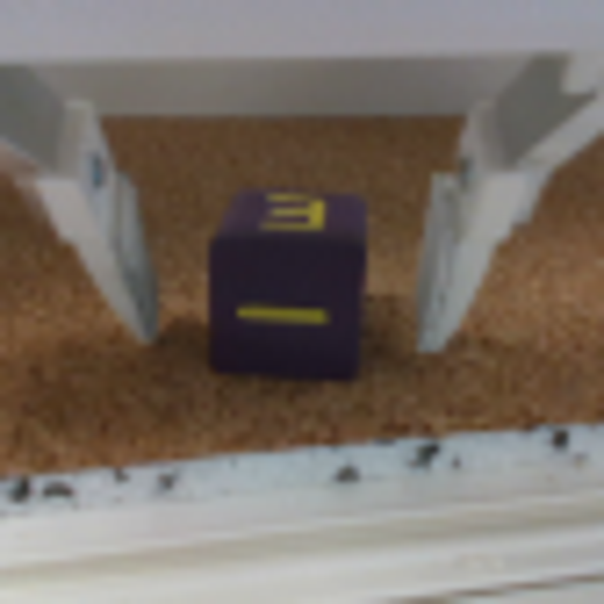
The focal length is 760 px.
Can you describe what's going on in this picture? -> A dark purple block with yellow markings sits on a brown, speckled surface between two pale gripper fingers. A whitish strip with dark specks runs along the front, and the view is rather blurry.
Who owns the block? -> The photo can't tell me that.
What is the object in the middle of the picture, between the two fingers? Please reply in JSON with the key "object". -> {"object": "dark purple cube with yellow markings"}
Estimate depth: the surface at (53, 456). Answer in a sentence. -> Relative to the camera, the surface at (53, 456) sits at a depth of 0.149 m.
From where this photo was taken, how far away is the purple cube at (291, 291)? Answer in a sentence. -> In this image, the depth of the purple cube at (291, 291) is roughly 0.172 m.
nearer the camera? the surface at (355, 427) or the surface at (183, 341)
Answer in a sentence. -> Looking at the surface at (355, 427) and the surface at (183, 341), the camera sits closer to the surface at (355, 427).
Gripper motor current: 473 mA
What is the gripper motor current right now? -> 473 mA
